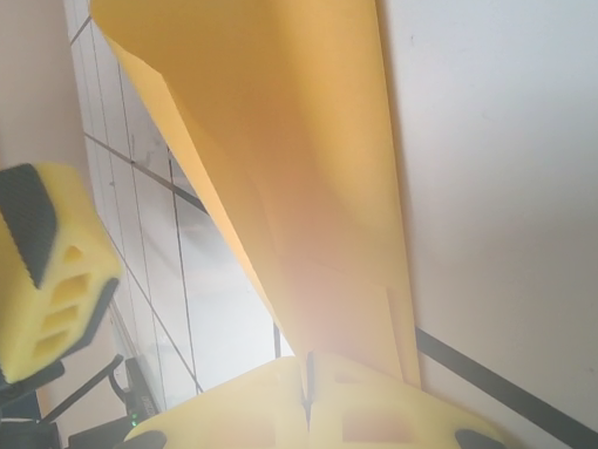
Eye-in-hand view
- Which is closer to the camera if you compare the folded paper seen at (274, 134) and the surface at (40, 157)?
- The folded paper seen at (274, 134) sits closer.
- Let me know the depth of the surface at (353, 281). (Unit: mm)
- 84 millimeters.
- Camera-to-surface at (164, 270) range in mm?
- Maybe 257 millimeters.
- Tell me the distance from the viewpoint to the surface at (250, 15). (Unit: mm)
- About 83 millimeters.
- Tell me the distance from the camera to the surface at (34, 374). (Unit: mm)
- I'd estimate 143 millimeters.
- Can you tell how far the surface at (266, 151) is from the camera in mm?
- About 89 millimeters from the camera.
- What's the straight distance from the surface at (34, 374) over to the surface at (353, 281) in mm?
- roughly 114 millimeters
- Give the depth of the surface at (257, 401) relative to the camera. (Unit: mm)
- 72 millimeters from the camera.
